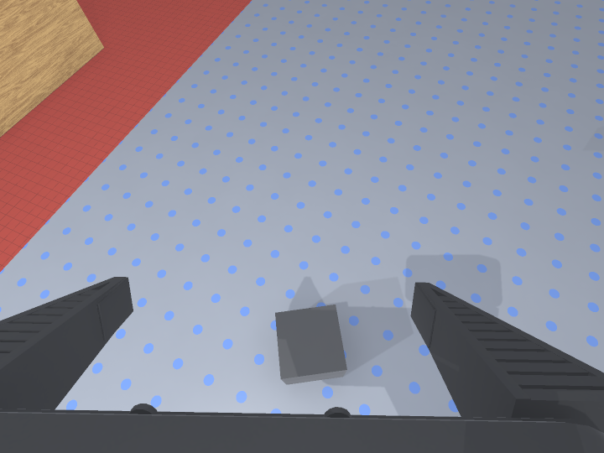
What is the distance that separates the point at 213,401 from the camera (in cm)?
31.6

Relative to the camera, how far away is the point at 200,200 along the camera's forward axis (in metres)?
0.433

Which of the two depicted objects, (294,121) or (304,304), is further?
(294,121)

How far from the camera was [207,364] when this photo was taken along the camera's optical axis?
33.3 cm

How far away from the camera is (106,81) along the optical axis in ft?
5.233

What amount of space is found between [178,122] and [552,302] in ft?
1.739

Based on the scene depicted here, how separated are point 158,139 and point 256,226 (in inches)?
8.48

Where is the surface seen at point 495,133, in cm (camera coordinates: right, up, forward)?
(26.8, 12.9, 46.5)

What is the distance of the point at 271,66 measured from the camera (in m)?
0.561

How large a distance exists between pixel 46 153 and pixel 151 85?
0.533 metres

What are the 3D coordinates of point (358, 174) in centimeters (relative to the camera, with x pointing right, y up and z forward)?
(7.5, 6.9, 44.1)

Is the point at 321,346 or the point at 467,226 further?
the point at 467,226

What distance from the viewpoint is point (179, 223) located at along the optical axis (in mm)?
416

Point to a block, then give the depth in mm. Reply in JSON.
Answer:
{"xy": [309, 345], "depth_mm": 285}

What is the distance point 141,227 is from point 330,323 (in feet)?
0.884

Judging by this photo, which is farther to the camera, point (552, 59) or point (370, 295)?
point (552, 59)

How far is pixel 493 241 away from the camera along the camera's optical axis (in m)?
0.384

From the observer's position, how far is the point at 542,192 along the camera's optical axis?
1.358 ft
